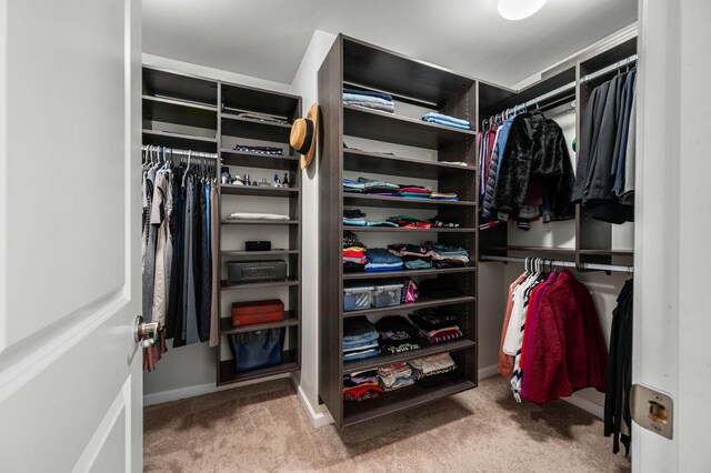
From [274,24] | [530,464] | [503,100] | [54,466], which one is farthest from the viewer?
[503,100]

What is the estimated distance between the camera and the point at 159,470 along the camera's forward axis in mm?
1465

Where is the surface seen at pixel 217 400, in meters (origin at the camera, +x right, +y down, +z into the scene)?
(-1.06, 1.26, 2.11)

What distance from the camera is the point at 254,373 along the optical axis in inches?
81.1

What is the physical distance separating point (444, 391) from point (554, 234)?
1479 millimetres

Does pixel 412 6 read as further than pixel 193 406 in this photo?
No

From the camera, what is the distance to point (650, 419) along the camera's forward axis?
391 mm

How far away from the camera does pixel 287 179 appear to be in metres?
2.35

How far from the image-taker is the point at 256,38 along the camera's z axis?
1918 mm

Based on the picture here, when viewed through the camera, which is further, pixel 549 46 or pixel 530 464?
pixel 549 46

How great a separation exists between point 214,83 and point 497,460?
3002 mm

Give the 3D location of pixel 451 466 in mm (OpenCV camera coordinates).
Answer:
(525, 1259, 1493)

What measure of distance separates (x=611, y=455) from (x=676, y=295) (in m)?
1.98

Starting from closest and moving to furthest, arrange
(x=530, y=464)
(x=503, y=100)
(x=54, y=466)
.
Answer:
(x=54, y=466)
(x=530, y=464)
(x=503, y=100)

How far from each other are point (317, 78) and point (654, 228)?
6.42ft

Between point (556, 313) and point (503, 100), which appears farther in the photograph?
point (503, 100)

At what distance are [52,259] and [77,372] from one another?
7.4 inches

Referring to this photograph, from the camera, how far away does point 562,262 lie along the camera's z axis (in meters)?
1.86

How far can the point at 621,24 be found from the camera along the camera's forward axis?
1.81 m

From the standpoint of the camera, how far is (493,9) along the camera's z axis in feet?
5.58

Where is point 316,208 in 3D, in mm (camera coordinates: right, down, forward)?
(-269, -193, 1862)

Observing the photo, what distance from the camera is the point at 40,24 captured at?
13.1 inches

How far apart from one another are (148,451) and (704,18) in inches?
101
